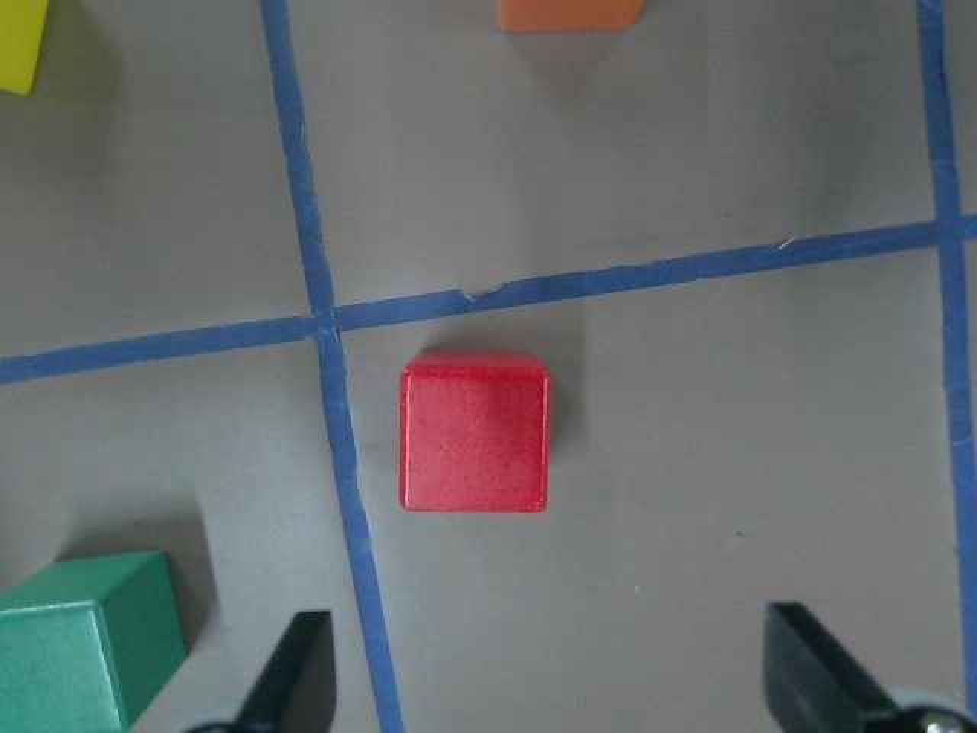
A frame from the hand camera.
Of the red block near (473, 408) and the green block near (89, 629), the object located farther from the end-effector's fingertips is the green block.
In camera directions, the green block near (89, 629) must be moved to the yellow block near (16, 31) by 31 millimeters to the left, 207 millimeters up and 8 millimeters forward.
